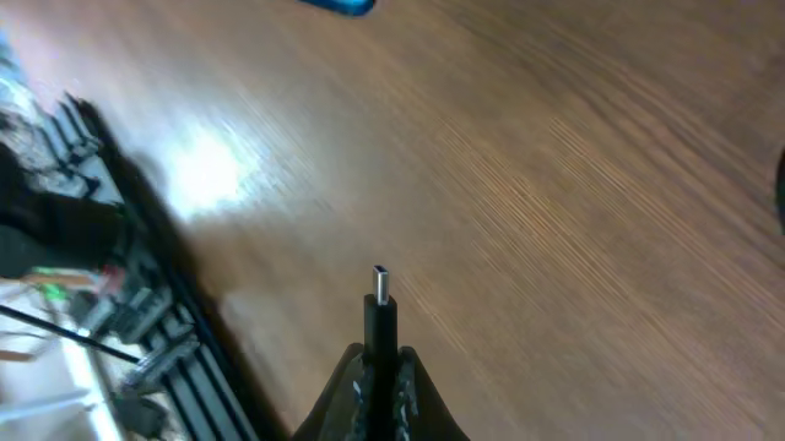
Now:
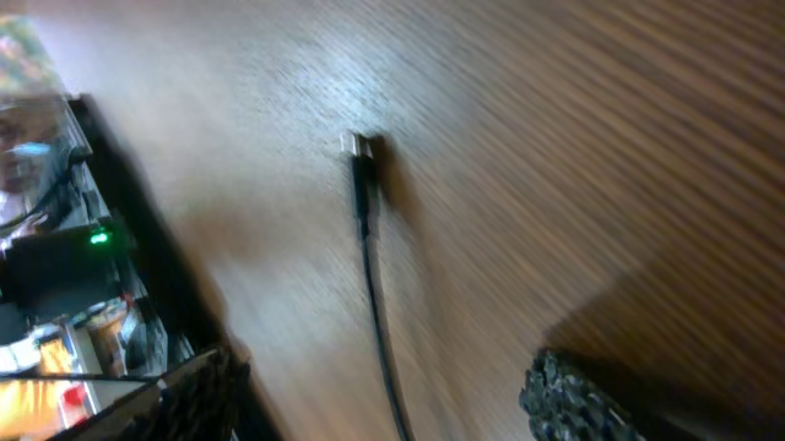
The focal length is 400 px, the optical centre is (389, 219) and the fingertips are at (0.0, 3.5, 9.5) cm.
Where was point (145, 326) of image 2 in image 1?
[149, 290]
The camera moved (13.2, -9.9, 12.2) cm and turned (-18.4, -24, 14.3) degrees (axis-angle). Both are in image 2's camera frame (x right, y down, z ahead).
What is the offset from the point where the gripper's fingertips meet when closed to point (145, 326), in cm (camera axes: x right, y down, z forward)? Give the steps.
Match in image 1: (149, 290)
Lens distortion: small
Corrected for the turn = (149, 290) rotated by (18.4, 24, -14.3) degrees = (348, 189)
Shift in x = 348 - 145 = 203 px
Pixels from centre = 348 - 389 = -41 px
Depth = (focal length · move right - pixels from centre · move ahead) / shift = (400 · 13.2 - (-41) · 12.2) / 203 = (5280 - (-500.2)) / 203 = 5780.2 / 203 = 28.5 cm
Right of the camera ≈ -17.6 cm
Down from the camera ≈ 7.7 cm
Offset = (right, down, depth) - fingertips = (-17.6, 7.7, 28.5) - (0.0, 3.5, 9.5) = (-17.6, 4.2, 19.0) cm
Between the fingers? no
